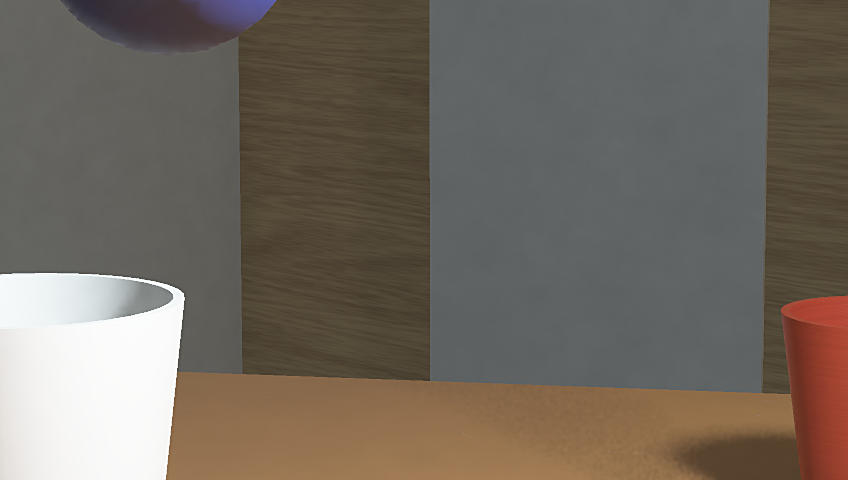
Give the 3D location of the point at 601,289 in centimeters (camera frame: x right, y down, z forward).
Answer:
(21.4, 6.0, 313.0)

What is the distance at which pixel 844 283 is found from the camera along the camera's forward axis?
3.846m

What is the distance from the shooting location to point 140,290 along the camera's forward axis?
0.743m

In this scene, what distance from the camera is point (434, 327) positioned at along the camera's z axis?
10.418 feet

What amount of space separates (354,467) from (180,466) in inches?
2.65

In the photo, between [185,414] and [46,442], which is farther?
[185,414]

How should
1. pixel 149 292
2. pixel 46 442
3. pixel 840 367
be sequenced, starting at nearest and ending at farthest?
pixel 46 442 → pixel 149 292 → pixel 840 367

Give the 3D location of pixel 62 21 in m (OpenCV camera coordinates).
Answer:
(-0.621, -0.375, 4.468)

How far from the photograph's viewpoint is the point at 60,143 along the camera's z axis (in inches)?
176.87

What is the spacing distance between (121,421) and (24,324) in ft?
0.254

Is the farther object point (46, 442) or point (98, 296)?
point (98, 296)

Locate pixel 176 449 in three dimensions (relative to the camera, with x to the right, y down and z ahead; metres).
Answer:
(-0.098, 0.083, 1.033)

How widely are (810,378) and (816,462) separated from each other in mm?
30

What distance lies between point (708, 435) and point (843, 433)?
17.5 centimetres

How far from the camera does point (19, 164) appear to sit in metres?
4.436

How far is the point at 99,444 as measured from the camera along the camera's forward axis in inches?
27.06

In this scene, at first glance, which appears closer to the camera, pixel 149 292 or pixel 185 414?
pixel 149 292

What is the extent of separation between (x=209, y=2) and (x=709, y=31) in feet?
8.423

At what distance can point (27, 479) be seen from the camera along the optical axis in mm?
682

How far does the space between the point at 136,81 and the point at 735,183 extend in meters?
1.764

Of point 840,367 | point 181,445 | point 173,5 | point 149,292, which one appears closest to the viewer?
point 173,5

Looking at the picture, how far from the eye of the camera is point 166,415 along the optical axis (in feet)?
2.332

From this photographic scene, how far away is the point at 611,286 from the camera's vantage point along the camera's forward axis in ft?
10.260
